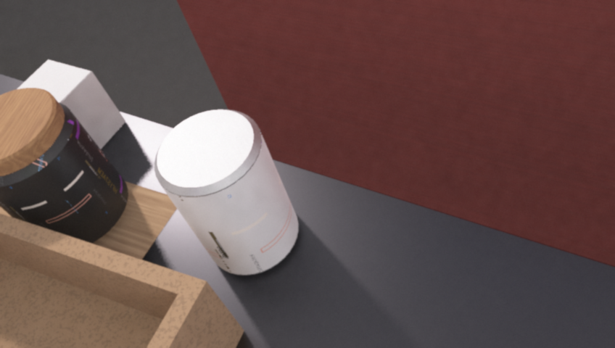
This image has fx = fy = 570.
quick q: the can at [228, 191] farther from cam than the spot at [69, 209]?
(A) Yes
(B) No
(B)
camera to the spot at [84, 117] distance pls
(A) 1004 millimeters
(B) 284 millimeters
(C) 151 millimeters
(D) 534 millimeters
(D)
Of the two, the spot at [246, 117] and the spot at [441, 88], which one is farther back?
(A) the spot at [246, 117]
(B) the spot at [441, 88]
(B)
